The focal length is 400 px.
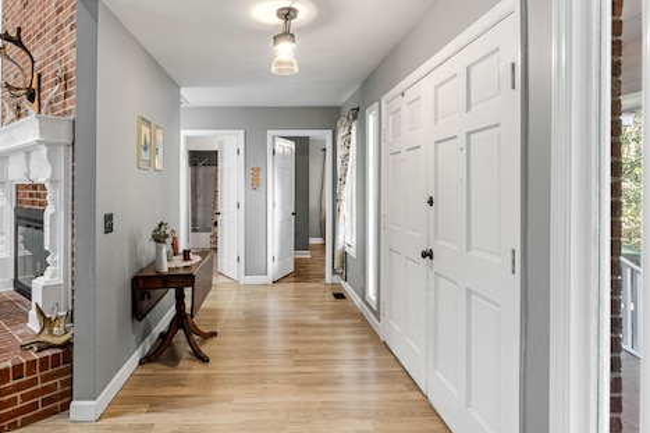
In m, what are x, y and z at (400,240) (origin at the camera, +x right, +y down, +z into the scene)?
(0.53, 0.16, 3.00)

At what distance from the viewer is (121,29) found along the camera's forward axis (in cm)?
234

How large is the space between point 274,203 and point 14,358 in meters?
3.60

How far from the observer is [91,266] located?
2.10 metres

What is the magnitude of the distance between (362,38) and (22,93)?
241 cm

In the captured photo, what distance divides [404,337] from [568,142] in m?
1.96

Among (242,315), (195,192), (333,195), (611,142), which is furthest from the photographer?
(195,192)

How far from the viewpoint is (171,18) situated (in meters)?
2.32

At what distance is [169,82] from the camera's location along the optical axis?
3517mm

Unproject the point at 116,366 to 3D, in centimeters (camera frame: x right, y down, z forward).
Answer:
(-131, 93, 242)

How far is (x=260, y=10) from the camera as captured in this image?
227cm

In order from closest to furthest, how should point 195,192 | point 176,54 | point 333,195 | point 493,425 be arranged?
1. point 493,425
2. point 176,54
3. point 333,195
4. point 195,192

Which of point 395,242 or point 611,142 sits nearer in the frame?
point 611,142

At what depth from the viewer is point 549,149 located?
4.62 feet

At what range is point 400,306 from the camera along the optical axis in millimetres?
3036

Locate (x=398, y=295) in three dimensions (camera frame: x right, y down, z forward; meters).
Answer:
(0.52, 0.57, 3.06)

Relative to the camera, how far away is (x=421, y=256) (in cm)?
256

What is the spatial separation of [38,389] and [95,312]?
50 centimetres

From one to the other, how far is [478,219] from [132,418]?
2.09 meters

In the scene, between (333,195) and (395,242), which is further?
(333,195)

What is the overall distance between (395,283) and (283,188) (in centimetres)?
288

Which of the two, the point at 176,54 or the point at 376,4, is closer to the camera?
the point at 376,4

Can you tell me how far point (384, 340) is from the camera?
3.41 meters
